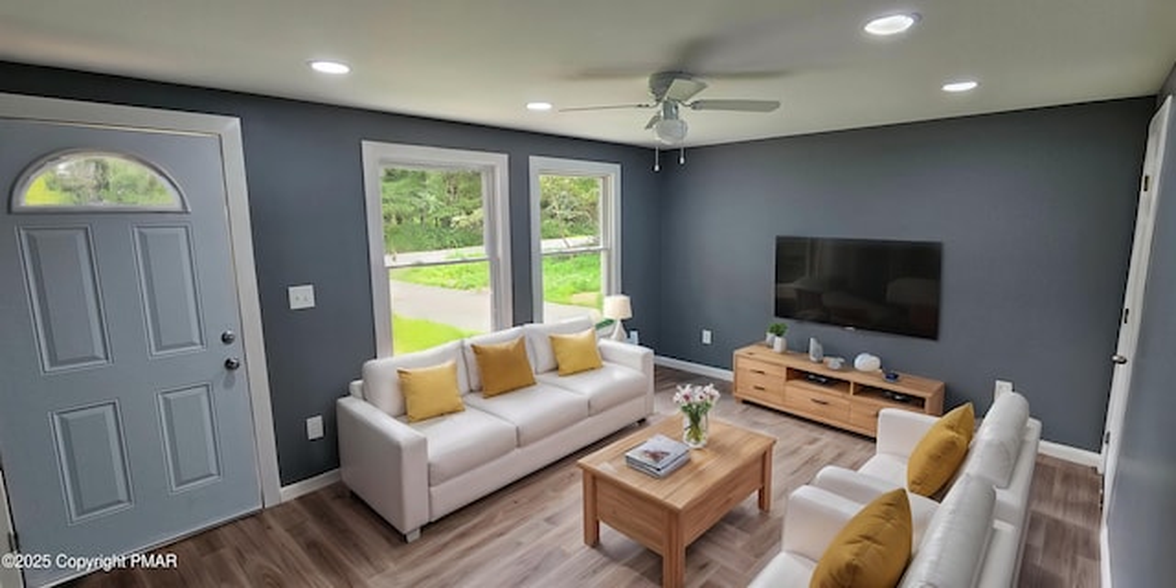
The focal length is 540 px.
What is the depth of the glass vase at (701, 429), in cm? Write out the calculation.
Edge pixels: (701, 416), (701, 448)
Real size: about 17.5 cm
Size in pixels = 448 - 416 = 32 px
Depth = focal length * real size / size in pixels = 540 * 17.5 / 32 = 295.3 cm
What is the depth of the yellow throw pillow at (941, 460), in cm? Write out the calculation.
Edge pixels: (952, 430), (916, 494)
Real size: about 29.2 cm
Size in pixels = sqrt((952 - 916)^2 + (494 - 430)^2) = 73 px
Depth = focal length * real size / size in pixels = 540 * 29.2 / 73 = 216.0 cm
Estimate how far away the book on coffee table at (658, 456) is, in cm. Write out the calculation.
Edge pixels: (636, 470), (685, 443)
Real size: about 27.9 cm
Size in pixels = sqrt((685 - 636)^2 + (470 - 443)^2) = 56 px
Depth = focal length * real size / size in pixels = 540 * 27.9 / 56 = 269.0 cm
